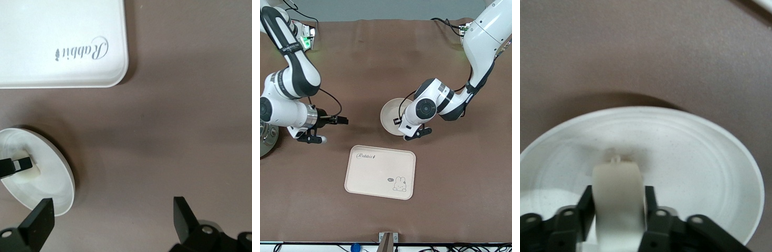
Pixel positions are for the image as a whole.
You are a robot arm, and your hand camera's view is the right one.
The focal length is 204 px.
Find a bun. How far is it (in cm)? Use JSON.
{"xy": [618, 202], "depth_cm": 13.0}
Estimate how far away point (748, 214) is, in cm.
16.8
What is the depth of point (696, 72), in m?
0.133
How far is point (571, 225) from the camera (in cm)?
10.7
